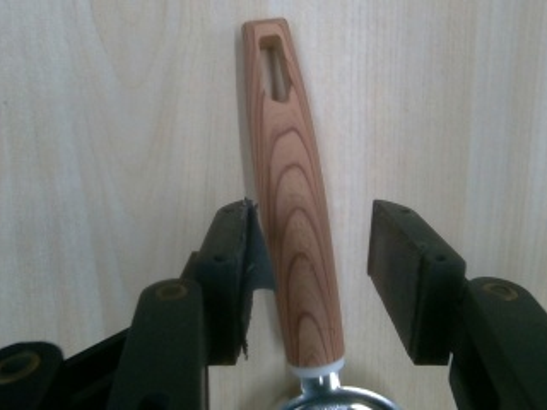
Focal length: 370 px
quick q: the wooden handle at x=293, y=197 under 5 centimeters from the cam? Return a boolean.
false
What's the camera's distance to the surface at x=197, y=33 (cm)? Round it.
I'd estimate 13 centimeters.
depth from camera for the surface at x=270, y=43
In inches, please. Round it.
It's about 5 inches away.
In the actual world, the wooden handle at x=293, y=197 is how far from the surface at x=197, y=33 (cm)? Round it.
Around 7 centimeters.
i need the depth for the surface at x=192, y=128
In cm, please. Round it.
Depth: 13 centimeters.
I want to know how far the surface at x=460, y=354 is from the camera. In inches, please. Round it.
That's 3 inches.
